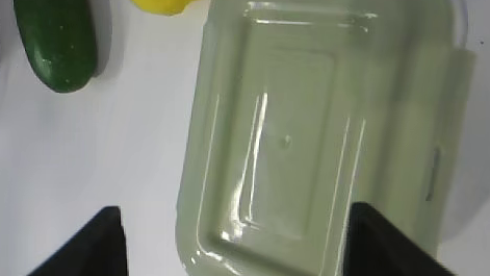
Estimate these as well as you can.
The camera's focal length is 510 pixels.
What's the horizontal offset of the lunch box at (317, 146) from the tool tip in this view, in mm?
Estimate: 34mm to the right.
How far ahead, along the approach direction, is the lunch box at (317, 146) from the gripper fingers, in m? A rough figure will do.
0.07m more.
